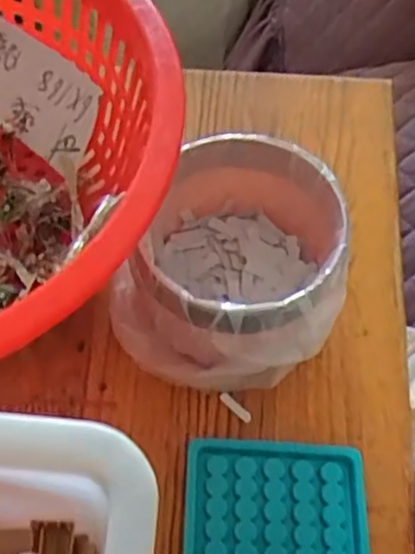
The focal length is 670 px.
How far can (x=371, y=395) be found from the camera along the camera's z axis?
413 millimetres

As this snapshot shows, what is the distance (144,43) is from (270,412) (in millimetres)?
225

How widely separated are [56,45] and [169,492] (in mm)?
308

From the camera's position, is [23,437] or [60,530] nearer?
[23,437]

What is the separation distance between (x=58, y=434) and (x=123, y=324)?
13.9 cm

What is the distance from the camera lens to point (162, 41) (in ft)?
1.257

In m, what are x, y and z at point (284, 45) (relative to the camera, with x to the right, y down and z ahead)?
(0.081, -0.248, 0.761)

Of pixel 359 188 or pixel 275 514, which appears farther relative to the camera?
pixel 359 188

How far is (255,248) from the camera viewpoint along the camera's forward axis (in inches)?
17.07

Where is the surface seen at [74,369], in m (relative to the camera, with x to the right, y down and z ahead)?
(-0.082, 0.057, 0.406)

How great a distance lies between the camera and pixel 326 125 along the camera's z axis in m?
0.515

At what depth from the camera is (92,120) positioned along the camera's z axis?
1.498 ft

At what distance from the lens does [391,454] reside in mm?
393

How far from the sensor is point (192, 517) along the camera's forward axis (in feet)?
1.174

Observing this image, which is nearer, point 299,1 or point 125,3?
point 125,3

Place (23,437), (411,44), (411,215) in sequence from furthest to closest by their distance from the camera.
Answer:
1. (411,44)
2. (411,215)
3. (23,437)

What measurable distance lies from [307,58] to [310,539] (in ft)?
1.785

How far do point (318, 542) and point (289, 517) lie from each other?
0.75 inches

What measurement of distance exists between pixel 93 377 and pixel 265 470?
115 mm

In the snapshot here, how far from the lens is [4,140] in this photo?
0.483m

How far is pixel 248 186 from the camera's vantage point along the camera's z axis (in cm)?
42.9

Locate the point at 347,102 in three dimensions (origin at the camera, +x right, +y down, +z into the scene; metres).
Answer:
(0.101, -0.128, 0.523)

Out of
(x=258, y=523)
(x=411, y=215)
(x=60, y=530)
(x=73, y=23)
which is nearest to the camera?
(x=60, y=530)
